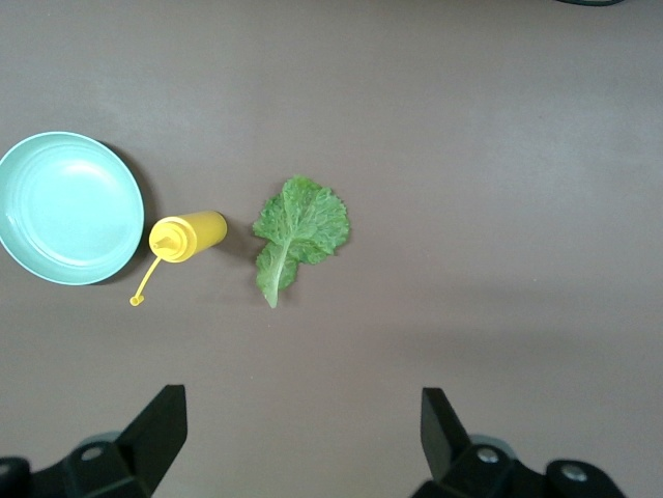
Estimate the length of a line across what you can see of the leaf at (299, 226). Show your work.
Physical size ≈ 14.0 cm
Edges: (258, 269), (332, 194)
Size in the image = √((332 - 258)² + (269 - 194)²) = 105 px
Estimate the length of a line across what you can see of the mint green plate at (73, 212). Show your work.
Physical size ≈ 19.7 cm
Edges: (71, 133), (71, 284)
Size in the image = 284 - 133 = 151 px
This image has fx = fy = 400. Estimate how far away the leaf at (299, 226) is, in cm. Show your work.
Depth = focal length × physical size / size in the image = 400 × 14.0 / 105 = 53.3 cm
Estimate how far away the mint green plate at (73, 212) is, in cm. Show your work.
Depth = focal length × physical size / size in the image = 400 × 19.7 / 151 = 52.2 cm
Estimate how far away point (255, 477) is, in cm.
60.9
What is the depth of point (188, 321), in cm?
56.8
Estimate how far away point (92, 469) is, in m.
0.10
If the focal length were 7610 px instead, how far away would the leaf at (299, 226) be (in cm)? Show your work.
Depth = focal length × physical size / size in the image = 7610 × 14.0 / 105 = 1014.7 cm
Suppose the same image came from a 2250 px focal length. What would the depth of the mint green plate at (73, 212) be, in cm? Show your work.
Depth = focal length × physical size / size in the image = 2250 × 19.7 / 151 = 293.5 cm
